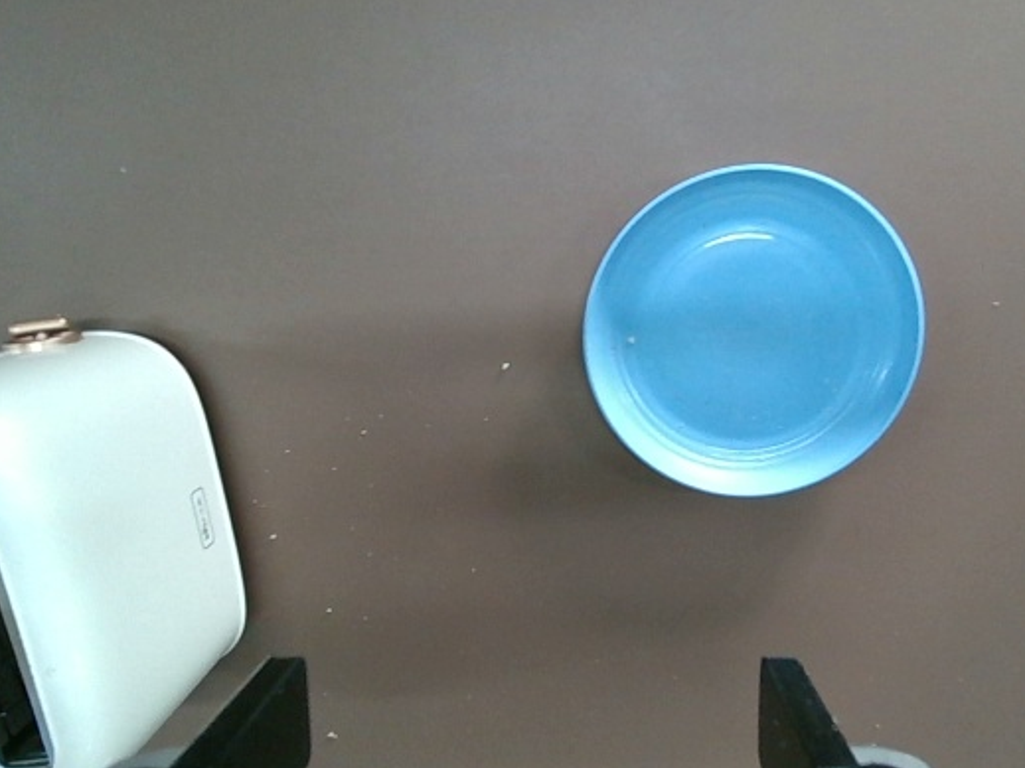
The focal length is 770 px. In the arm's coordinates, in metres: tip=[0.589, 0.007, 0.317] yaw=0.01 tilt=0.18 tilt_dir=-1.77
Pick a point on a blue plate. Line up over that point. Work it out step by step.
Blue plate: at (757, 316)
Spot straight below the gripper: (586, 354)
Offset right in the picture ≈ 0.103 m
Offset up in the picture ≈ 0.018 m
Picture right, in the arm's axes = (cos(yaw), sin(yaw)) = (cos(0.01), sin(0.01)) = (1.000, 0.010)
Picture up, in the arm's axes = (-sin(yaw), cos(yaw)) = (-0.010, 1.000)
Move = offset right × picture right + offset up × picture up = 0.103 × (1.000, 0.010) + 0.018 × (-0.010, 1.000) = (0.103, 0.019) m
New position = tip + move = (0.589, 0.007) + (0.103, 0.019) = (0.692, 0.026) m
Length of the move = √(0.103² + 0.019²) = 0.105 m
Lined up to begin with (within 0.02 m)? 0.105 ≥ 0.02, so no
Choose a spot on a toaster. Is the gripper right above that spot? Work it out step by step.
Toaster: at (93, 563)
Spot straight below the gripper: (586, 354)
Offset right in the picture ≈ -0.237 m
Offset up in the picture ≈ -0.075 m
Picture right, in the arm's axes = (cos(yaw), sin(yaw)) = (cos(0.01), sin(0.01)) = (1.000, 0.010)
Picture up, in the arm's axes = (-sin(yaw), cos(yaw)) = (-0.010, 1.000)
Move = offset right × picture right + offset up × picture up = -0.237 × (1.000, 0.010) + (-0.075) × (-0.010, 1.000) = (-0.236, -0.077) m
New position = tip + move = (0.589, 0.007) + (-0.236, -0.077) = (0.353, -0.070) m
Length of the move = √((-0.236)² + (-0.077)²) = 0.248 m
Lined up (within 0.02 m)? 0.248 ≥ 0.02, so no
